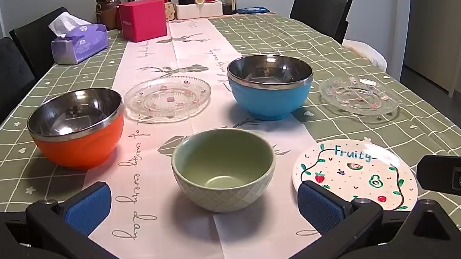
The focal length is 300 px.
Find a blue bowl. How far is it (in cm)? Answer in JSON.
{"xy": [268, 85], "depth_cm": 38.6}
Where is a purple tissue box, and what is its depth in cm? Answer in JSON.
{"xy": [78, 41], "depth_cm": 75.3}
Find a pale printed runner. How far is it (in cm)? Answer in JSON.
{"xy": [149, 206], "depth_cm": 30.2}
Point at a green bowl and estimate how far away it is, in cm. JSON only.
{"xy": [223, 168], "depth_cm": 32.4}
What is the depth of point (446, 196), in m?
0.250
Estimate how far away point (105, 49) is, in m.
0.868
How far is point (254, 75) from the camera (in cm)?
47.6
